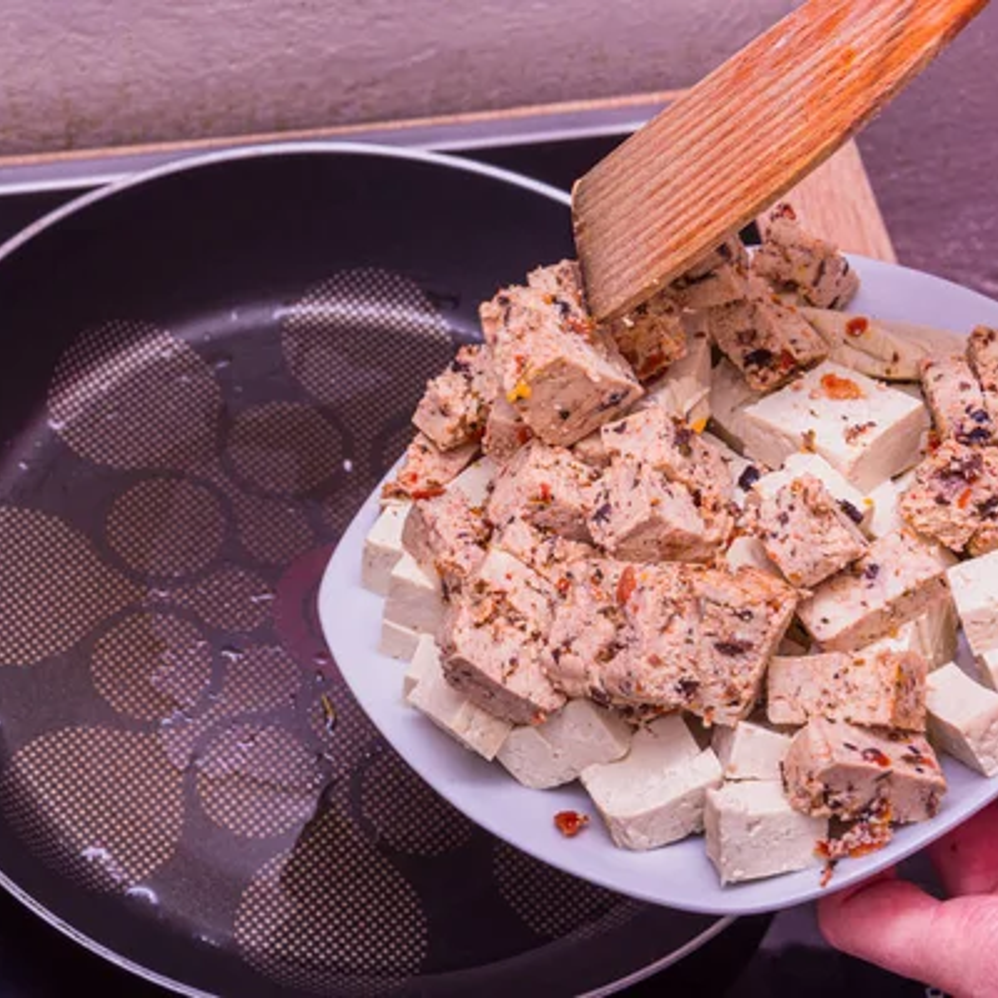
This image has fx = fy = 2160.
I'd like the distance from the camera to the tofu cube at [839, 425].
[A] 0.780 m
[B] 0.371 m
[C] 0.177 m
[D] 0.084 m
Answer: B
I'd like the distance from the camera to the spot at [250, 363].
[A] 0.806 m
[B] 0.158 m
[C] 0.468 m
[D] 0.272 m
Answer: C
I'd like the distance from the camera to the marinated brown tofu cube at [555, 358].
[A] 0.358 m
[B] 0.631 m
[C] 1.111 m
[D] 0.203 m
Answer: A
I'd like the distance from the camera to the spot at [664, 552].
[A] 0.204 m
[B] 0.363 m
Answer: B
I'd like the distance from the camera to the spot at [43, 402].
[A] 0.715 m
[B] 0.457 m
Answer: B
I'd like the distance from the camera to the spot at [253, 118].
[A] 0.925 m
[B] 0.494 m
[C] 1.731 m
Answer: B
